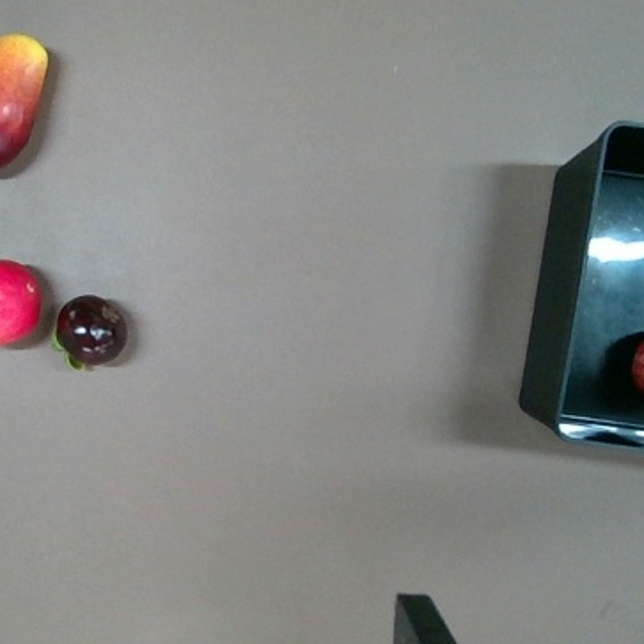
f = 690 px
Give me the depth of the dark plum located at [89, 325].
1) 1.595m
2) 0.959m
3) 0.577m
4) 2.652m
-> 3)
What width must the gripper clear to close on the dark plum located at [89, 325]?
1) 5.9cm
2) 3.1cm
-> 1)
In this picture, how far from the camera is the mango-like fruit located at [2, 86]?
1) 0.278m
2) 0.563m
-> 2)
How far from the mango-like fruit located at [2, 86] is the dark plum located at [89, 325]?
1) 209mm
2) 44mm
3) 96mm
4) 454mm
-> 1)
